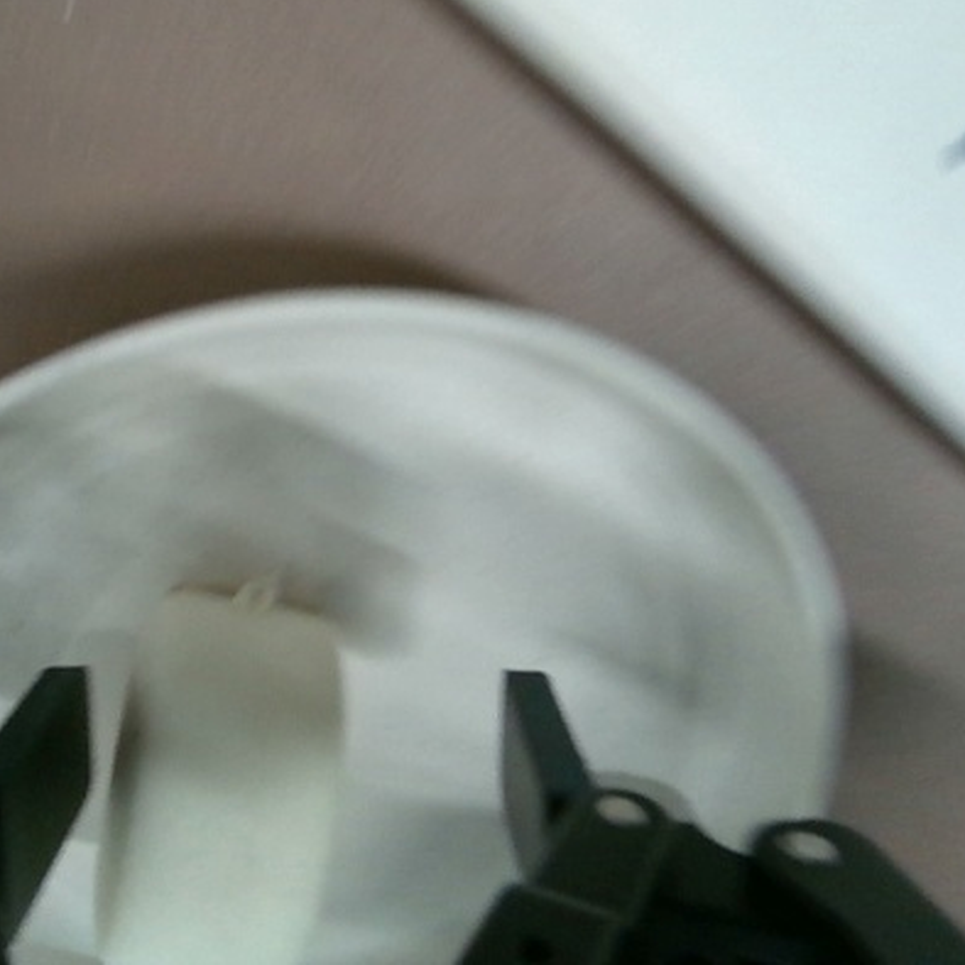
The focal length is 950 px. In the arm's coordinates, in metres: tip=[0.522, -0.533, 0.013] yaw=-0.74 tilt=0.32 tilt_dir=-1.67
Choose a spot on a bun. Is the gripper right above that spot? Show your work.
Bun: pixel (224, 770)
Where the gripper would land: (293, 746)
Gap right in the image: about -0.012 m
Gap up in the image: about 0.015 m, ignoring height (the point only appears below the landing spot because of the viewpoint)
Image right, in the arm's axes = (cos(yaw), sin(yaw)) = (cos(-0.74), sin(-0.74)) = (0.738, -0.674)
Image up, in the arm's axes = (-sin(yaw), cos(yaw)) = (0.674, 0.738)
Move = gap right * image right + gap up * image up = -0.012 * (0.738, -0.674) + 0.015 * (0.674, 0.738) = (0.001, 0.019) m
Goal = tip + move = (0.522, -0.533) + (0.001, 0.019) = (0.523, -0.514) m
Length of the move = sqrt(0.001^2 + 0.019^2) = 0.019 m
Lined up (within 0.02 m)? 0.019 < 0.02, so yes
